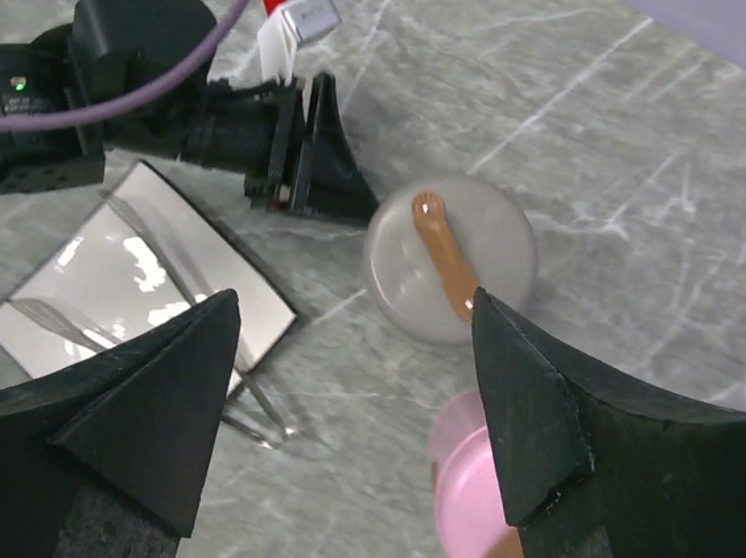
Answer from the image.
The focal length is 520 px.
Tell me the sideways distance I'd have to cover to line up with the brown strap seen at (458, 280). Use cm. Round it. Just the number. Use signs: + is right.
+6
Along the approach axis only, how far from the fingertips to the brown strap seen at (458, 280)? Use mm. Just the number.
100
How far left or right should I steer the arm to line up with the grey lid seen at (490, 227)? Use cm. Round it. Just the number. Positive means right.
+8
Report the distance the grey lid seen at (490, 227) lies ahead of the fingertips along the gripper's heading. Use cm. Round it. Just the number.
13
